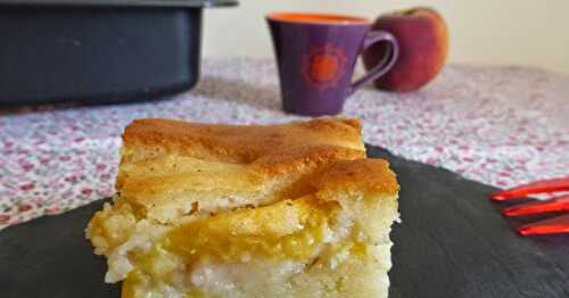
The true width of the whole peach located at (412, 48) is 72 millimetres.
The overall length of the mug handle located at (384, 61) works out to 55 millimetres.
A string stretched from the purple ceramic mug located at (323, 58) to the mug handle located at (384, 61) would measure 89 millimetres.
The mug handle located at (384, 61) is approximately 27 millimetres in width.
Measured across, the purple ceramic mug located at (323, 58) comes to 84 millimetres.
